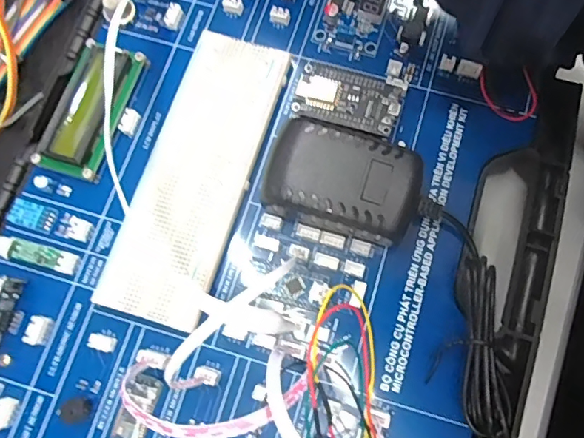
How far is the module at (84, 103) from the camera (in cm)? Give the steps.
Edge pixels: (117, 48), (61, 173)
Real size ≈ 7.8 cm
Apparent size = √((117 - 61)² + (173 - 48)²) = 137 px
Focal length ≈ 490 px
Distance = focal length · real size / apparent size = 490 · 7.8 / 137 = 27.9 cm
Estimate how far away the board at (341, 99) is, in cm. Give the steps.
Edge pixels: (296, 85), (400, 112)
Real size ≈ 6.0 cm
Apparent size = √((400 - 296)² + (112 - 85)²) = 107 px
Distance = focal length · real size / apparent size = 490 · 6.0 / 107 = 27.5 cm
